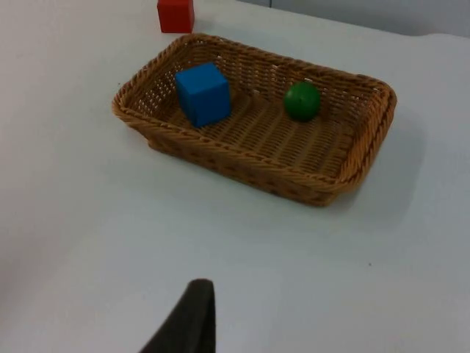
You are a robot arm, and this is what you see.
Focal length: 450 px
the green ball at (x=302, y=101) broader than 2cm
Yep
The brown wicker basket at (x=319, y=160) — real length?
About 29.3cm
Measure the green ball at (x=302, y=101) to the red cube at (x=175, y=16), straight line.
About 29.0cm
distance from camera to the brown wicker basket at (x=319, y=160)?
About 50.6cm
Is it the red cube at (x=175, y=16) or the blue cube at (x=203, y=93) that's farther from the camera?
The red cube
